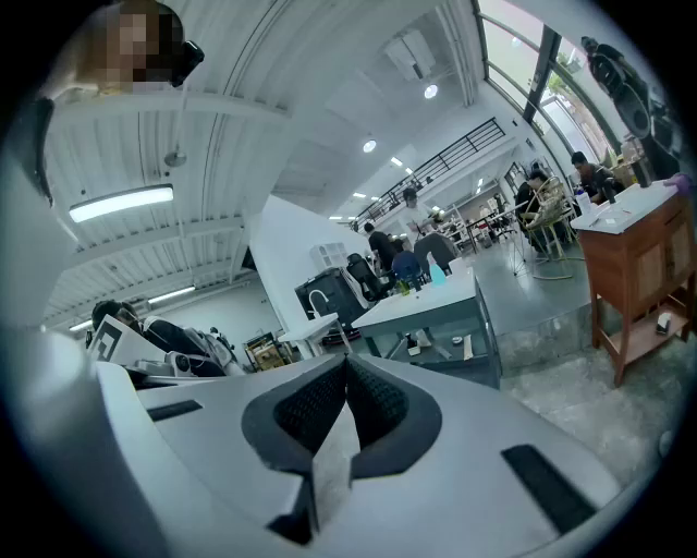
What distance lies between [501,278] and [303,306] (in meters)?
2.565

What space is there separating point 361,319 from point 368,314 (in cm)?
7.4

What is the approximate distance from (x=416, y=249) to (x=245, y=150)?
7.202 feet

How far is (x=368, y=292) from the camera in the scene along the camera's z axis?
8.376 ft

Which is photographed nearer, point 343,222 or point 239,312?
point 239,312

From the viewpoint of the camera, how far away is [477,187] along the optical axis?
5.076m

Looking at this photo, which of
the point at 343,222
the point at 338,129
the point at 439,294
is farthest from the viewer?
the point at 343,222

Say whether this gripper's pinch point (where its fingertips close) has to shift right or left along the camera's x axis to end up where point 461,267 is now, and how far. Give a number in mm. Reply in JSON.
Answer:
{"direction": "right", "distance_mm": 614}

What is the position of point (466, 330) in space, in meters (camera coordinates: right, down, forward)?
(0.711, 0.330, 0.845)

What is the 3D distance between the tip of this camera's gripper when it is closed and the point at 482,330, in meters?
0.747

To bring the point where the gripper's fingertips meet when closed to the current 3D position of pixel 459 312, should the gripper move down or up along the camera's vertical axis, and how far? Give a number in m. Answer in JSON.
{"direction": "down", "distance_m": 0.092}

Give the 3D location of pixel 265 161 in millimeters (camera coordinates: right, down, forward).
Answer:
(-976, -1334, 1571)

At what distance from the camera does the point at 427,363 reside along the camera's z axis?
2.643 feet

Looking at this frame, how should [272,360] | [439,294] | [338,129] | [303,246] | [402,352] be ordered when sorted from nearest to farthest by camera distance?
[439,294] → [402,352] → [272,360] → [303,246] → [338,129]

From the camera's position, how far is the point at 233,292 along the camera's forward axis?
13.670ft

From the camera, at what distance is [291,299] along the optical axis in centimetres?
219.4

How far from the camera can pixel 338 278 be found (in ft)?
7.398

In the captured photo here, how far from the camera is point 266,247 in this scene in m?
2.252

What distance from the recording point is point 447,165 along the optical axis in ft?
14.906

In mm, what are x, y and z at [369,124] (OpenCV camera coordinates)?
(728, -5313, 4545)

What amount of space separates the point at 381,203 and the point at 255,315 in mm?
6652

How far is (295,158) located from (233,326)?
5906 mm

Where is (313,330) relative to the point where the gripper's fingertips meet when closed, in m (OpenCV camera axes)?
(-0.330, 0.460, 1.380)

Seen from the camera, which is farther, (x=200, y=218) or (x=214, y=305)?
(x=214, y=305)

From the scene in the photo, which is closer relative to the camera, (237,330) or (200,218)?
(200,218)

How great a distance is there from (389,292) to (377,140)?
6.053 meters

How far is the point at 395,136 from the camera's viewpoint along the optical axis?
505.9 centimetres
